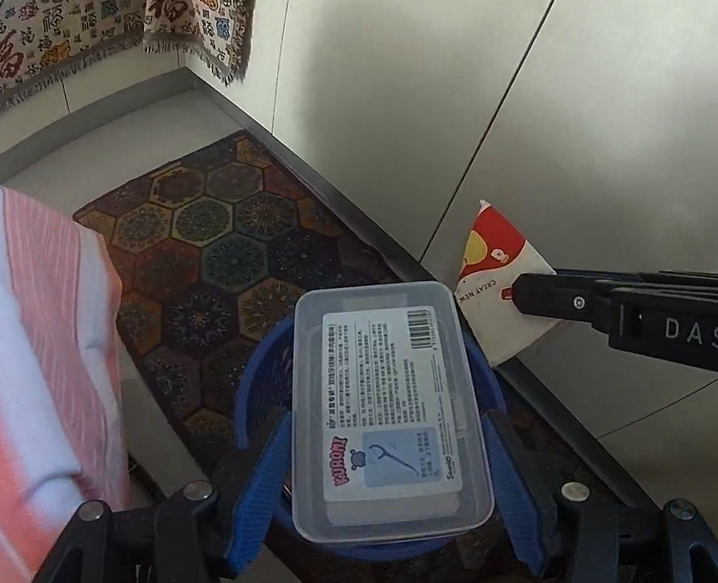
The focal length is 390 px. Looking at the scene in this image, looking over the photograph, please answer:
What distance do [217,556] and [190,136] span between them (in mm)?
983

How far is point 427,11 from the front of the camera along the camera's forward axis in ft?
1.202

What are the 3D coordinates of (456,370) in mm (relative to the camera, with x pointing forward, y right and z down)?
(125, 32, 26)

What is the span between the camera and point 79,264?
21.0cm

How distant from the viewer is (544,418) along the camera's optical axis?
0.601 meters

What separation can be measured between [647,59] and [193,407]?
69.3cm

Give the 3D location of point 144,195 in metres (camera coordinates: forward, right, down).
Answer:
(0.721, -0.458, -0.209)

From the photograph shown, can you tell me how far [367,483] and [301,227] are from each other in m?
0.676

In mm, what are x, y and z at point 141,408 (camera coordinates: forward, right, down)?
(497, -329, 168)

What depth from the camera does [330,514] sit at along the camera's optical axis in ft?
0.324

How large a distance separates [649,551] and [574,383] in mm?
517

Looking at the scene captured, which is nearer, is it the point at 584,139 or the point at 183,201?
the point at 584,139

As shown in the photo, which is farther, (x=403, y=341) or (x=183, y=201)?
(x=183, y=201)

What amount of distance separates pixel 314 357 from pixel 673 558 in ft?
0.388

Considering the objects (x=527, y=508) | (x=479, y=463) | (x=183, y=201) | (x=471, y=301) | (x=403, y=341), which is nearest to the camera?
(x=527, y=508)

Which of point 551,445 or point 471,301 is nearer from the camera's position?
point 471,301

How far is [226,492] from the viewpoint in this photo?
0.249 ft

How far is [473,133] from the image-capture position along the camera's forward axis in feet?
1.387

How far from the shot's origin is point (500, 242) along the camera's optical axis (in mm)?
180

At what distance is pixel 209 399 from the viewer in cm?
53.0

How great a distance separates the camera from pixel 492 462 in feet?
0.333

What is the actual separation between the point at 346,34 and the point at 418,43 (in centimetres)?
13.1

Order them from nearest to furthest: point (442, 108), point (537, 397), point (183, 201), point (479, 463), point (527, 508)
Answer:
point (527, 508) < point (479, 463) < point (442, 108) < point (537, 397) < point (183, 201)
